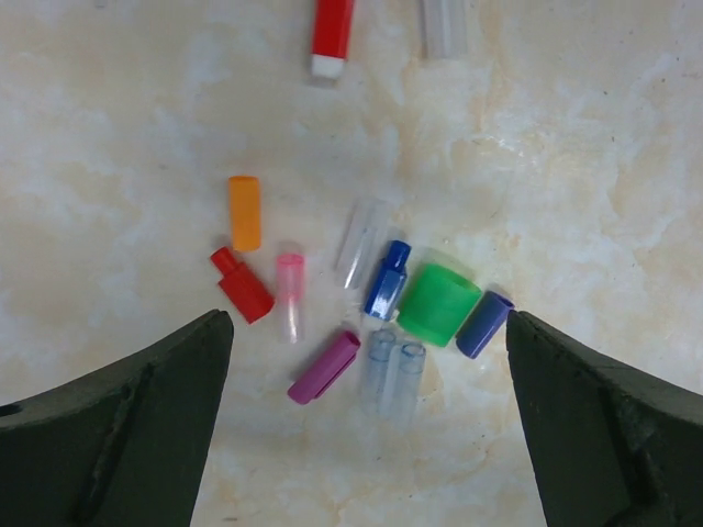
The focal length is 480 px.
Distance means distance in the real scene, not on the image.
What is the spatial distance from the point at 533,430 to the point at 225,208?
14.7 cm

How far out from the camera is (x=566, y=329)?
0.216 meters

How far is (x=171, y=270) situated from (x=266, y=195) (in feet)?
0.186

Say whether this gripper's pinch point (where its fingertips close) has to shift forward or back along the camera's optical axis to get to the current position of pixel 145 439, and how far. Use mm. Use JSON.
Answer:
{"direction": "back", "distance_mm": 57}

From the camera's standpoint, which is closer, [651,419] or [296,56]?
[651,419]

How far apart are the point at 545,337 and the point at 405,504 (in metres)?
0.180

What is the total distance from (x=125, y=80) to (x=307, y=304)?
11.8 centimetres

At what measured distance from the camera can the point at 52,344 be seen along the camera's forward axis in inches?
9.13

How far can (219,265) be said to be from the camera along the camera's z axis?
0.671 feet

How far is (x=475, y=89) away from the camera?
7.24 inches

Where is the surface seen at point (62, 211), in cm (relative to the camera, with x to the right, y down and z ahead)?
(-12.6, -2.3, 20.9)

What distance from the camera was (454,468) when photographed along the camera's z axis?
0.806ft

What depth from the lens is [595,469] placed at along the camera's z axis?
0.090 metres

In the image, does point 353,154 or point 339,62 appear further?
point 353,154

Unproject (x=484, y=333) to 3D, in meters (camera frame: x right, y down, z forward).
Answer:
(0.059, 0.031, 0.207)

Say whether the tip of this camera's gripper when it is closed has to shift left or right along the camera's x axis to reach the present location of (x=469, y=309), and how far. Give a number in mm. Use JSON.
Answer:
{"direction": "right", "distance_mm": 46}

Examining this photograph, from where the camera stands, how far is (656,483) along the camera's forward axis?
71mm

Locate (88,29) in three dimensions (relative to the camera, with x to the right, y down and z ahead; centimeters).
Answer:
(-10.1, -9.0, 18.4)

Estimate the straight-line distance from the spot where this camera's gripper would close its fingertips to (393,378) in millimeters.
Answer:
80

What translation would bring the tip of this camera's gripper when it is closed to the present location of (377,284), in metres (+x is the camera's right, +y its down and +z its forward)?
(0.006, -0.010, 0.052)

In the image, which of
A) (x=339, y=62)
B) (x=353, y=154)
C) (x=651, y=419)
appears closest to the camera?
(x=651, y=419)

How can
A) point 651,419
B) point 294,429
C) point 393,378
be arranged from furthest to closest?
point 294,429 → point 393,378 → point 651,419

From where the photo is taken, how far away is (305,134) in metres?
0.193

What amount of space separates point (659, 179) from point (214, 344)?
18.5 cm

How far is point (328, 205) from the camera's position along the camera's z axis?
20.2 cm

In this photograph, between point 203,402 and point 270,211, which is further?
point 270,211
